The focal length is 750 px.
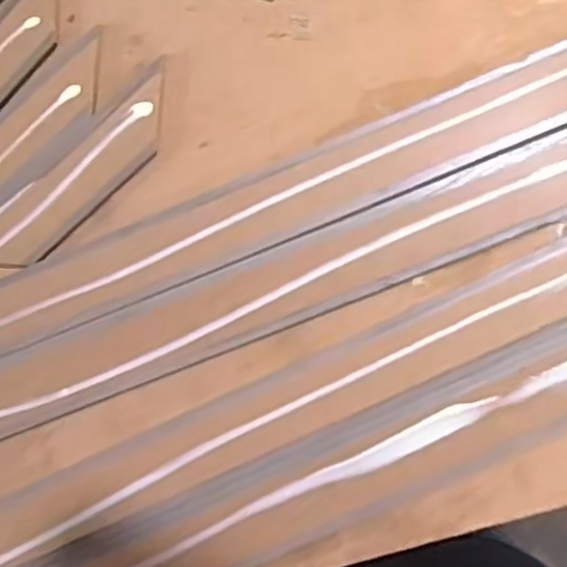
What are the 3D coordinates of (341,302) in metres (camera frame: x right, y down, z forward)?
(0.034, 0.010, 0.450)

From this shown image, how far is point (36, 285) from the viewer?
1.534 feet

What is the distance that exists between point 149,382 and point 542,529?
39.55 inches

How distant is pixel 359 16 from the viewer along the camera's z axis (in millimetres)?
452

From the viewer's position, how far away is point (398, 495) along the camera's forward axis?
446 millimetres

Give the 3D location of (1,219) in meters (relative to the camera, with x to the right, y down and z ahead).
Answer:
(-0.180, -0.041, 0.470)

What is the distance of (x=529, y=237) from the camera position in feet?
1.434

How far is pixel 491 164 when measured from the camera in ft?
1.435

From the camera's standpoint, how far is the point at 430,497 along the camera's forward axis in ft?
1.464

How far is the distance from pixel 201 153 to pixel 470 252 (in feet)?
0.573

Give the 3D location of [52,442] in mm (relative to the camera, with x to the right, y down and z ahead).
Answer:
(-141, 95, 473)

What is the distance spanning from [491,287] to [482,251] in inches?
0.82

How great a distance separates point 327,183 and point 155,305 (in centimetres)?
13.0

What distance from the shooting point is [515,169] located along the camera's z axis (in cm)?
43.5

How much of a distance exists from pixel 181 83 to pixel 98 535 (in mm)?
276

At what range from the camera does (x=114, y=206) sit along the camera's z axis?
0.466 m

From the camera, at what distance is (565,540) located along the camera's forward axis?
50.32 inches

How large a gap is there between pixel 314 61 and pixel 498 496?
274 millimetres
